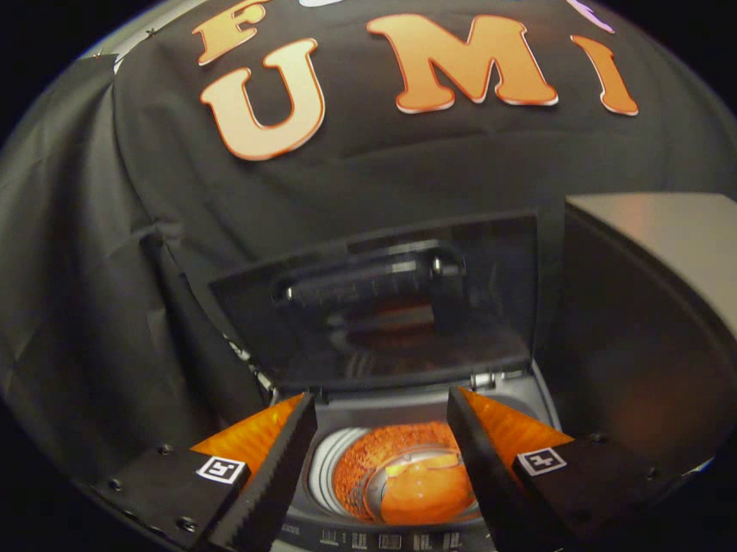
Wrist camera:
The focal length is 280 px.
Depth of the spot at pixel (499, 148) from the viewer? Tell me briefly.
49.2 cm.
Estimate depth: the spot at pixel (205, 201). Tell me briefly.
Maybe 65.7 cm.
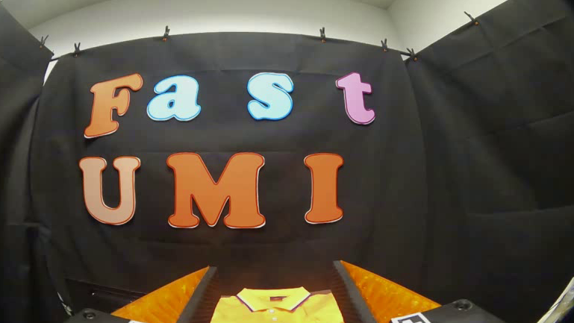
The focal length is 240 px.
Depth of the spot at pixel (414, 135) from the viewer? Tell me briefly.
125.2 cm.
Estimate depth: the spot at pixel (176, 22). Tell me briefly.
Maybe 153.3 cm.
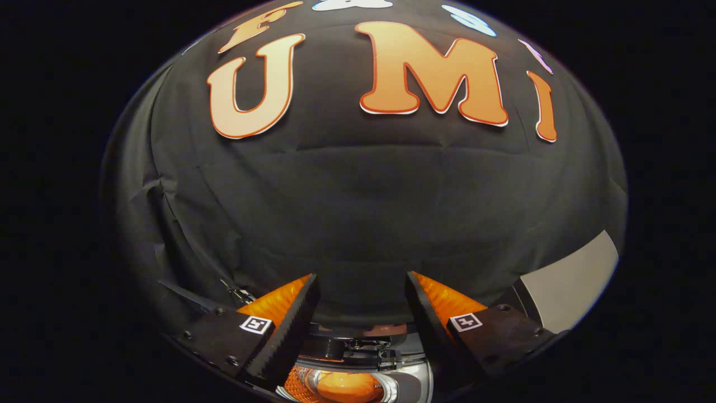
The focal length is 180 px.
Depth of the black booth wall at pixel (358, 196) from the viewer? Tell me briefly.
42.0 cm.
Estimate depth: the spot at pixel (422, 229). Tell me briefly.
Maybe 45.4 cm.
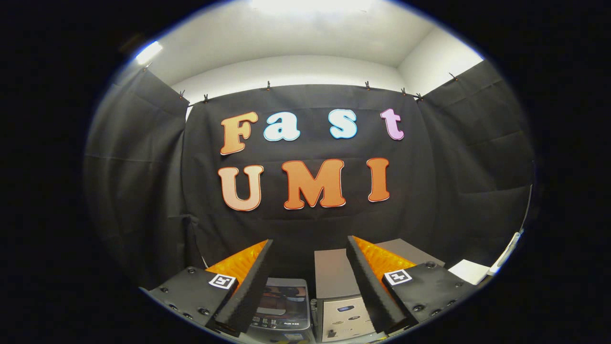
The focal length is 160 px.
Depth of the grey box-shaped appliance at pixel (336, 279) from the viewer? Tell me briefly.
35.3 cm.
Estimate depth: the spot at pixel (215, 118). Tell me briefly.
Maybe 106.0 cm.
